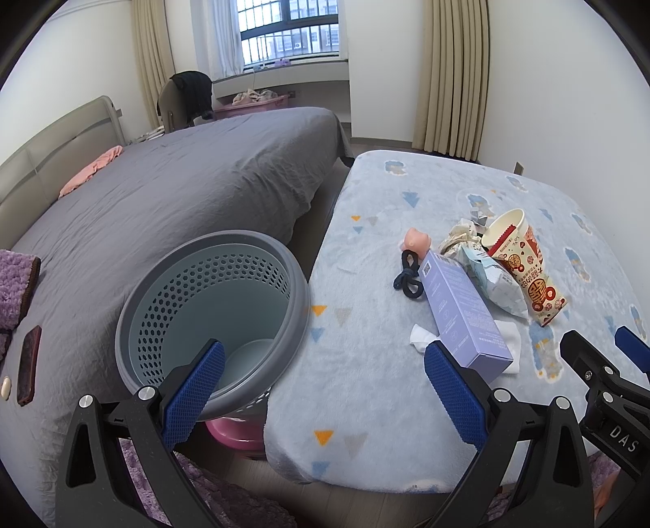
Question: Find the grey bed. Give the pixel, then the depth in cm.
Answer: <183, 183>, 49 cm

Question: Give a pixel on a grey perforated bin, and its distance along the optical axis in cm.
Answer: <211, 309>, 41 cm

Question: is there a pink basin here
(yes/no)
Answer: Yes

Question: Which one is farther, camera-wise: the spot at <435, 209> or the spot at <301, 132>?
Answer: The spot at <301, 132>

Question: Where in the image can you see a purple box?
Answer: <459, 309>

